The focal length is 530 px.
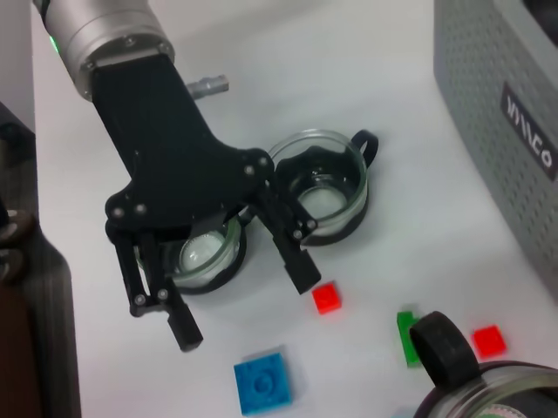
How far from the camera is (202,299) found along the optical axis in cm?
38.4

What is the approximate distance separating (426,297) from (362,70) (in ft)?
0.677

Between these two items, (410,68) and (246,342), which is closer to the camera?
(246,342)

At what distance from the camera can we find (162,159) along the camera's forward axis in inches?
9.69

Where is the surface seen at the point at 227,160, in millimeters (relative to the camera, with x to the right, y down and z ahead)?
(-27, -24, 250)

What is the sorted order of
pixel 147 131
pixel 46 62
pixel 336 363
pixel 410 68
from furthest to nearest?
1. pixel 46 62
2. pixel 410 68
3. pixel 336 363
4. pixel 147 131

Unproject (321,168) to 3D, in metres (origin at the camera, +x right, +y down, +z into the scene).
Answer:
(0.027, -0.032, 0.394)

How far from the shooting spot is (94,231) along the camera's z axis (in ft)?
1.424

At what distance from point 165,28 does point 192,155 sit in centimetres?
33.2

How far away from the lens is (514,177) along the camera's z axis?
31.2 cm

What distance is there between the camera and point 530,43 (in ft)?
0.791

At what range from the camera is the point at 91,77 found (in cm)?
26.5

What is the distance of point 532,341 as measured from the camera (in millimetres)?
325

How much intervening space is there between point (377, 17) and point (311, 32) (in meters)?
0.060

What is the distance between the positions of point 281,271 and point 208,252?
0.197ft

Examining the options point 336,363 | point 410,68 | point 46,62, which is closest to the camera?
point 336,363

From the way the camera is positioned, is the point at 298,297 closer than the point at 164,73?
No

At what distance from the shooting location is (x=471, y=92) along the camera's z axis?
33.8 cm

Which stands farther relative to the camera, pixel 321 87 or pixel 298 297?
pixel 321 87

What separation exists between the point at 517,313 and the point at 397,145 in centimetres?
15.0

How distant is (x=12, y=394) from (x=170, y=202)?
1080 millimetres

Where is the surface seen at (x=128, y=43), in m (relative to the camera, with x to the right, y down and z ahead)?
(-0.077, -0.083, 0.262)

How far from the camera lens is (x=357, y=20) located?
18.94 inches
